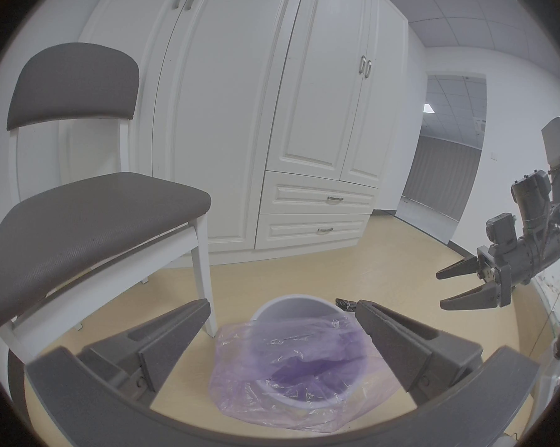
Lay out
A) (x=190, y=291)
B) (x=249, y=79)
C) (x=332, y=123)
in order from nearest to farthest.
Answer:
1. (x=249, y=79)
2. (x=190, y=291)
3. (x=332, y=123)

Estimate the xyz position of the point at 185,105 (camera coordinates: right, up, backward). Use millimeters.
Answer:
(-295, 365, -386)

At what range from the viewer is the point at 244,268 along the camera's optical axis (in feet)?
2.431

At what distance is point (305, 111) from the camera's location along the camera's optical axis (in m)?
0.549

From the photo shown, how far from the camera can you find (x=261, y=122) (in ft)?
1.670

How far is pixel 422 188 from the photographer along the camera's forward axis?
4677 millimetres

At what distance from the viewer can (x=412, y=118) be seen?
62.52 inches

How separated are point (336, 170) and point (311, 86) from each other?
38.9cm

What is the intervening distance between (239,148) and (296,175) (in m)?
0.258

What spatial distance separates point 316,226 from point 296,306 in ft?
1.821

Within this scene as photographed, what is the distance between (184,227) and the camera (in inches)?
9.91

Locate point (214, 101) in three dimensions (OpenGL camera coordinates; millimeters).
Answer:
(-210, 389, -416)

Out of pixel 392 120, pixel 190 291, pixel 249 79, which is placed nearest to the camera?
pixel 249 79

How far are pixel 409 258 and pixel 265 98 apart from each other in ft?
4.755

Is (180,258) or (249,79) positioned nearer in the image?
(249,79)

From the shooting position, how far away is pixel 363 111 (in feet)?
2.110

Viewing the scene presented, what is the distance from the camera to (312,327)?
253 millimetres

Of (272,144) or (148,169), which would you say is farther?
(272,144)

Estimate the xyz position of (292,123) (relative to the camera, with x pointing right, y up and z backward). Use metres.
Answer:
(0.046, 0.381, -0.554)

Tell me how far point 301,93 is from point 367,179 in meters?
0.605

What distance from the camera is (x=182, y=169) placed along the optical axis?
477 mm

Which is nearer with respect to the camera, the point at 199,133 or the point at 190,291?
the point at 199,133

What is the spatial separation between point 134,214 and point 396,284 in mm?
1103
